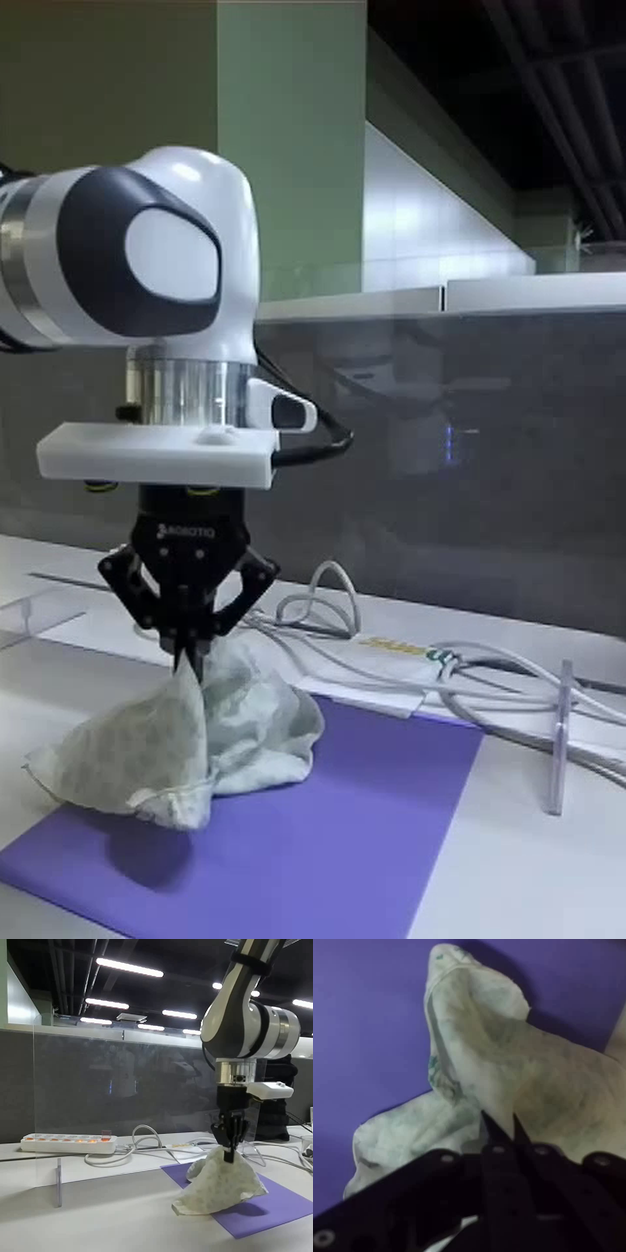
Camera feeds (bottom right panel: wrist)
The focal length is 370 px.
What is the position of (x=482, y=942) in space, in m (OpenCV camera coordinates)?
(0.008, -0.095, 0.230)

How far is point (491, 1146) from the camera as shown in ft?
0.434

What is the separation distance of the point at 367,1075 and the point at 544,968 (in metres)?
0.135

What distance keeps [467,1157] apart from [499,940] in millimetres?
155

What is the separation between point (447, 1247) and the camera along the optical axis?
0.286 feet

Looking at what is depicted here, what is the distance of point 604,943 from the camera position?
0.786 ft

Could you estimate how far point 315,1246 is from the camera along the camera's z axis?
0.080m

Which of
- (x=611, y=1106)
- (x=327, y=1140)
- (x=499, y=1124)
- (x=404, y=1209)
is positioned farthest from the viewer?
(x=327, y=1140)

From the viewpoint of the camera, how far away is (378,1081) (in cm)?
24.9

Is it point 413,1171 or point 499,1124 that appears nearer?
point 413,1171

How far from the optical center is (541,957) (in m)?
0.237

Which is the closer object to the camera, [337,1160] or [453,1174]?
[453,1174]

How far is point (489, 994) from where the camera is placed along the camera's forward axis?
214 millimetres

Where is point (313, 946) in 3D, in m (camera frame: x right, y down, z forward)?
(-0.096, -0.091, 0.217)

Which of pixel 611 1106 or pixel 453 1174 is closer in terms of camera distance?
pixel 453 1174

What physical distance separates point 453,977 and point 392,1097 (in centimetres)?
9.6

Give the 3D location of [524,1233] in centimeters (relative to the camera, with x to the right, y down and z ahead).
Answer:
(1.2, 3.0, 8.1)

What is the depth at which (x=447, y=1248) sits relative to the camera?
87 mm

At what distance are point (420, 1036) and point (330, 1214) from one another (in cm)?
16.8

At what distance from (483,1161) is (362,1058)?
0.493ft

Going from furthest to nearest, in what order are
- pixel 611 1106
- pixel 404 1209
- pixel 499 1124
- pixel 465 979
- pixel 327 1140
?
pixel 327 1140
pixel 611 1106
pixel 465 979
pixel 499 1124
pixel 404 1209

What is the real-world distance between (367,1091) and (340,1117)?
28 millimetres

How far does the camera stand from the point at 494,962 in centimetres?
23.4
